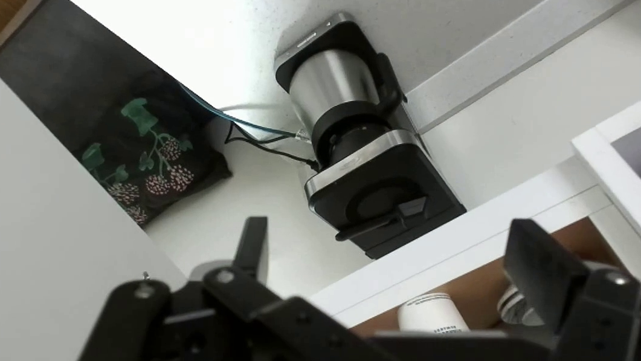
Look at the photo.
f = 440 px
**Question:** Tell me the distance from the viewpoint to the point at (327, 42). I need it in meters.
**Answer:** About 0.785 meters.

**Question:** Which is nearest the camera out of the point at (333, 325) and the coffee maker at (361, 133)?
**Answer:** The point at (333, 325).

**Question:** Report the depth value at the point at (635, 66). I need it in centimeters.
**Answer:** About 74.7 centimeters.

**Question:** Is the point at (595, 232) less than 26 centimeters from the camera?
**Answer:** No.

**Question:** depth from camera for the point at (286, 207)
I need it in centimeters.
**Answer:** About 108.4 centimeters.

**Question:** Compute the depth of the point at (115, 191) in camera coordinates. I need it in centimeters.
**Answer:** About 123.6 centimeters.

